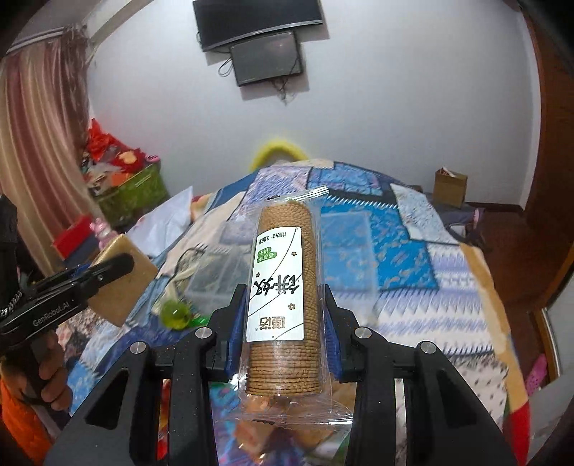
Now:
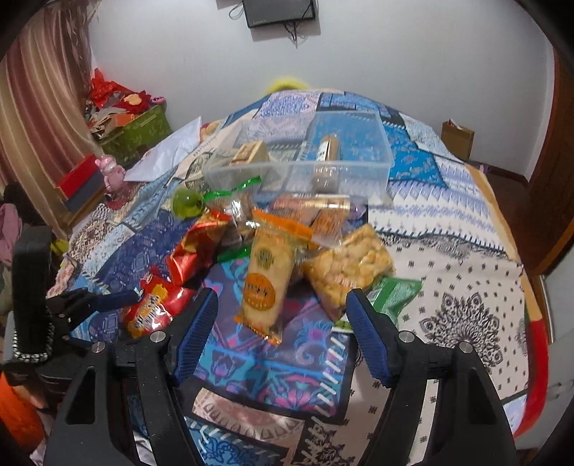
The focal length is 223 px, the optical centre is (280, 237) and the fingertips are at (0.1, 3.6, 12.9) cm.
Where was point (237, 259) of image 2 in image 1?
[224, 387]
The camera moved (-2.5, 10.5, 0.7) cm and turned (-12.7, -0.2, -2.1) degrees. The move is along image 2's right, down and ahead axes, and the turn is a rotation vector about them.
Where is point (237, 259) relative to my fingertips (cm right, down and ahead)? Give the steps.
In image 1: (224, 387)
Lens distortion: too large to triangulate
Depth ~ 25.2 cm
Right of the camera = (x - centre x) * depth / focal length = (237 - 280) * 25.2 / 223 = -4.9 cm
Down from the camera = (y - centre y) * depth / focal length = (259 - 237) * 25.2 / 223 = 2.5 cm
Offset = (right, down, depth) - fingertips = (-4.9, 2.5, 25.2) - (0.1, 3.6, 12.9) = (-5.0, -1.1, 12.3) cm
Between the fingers? no
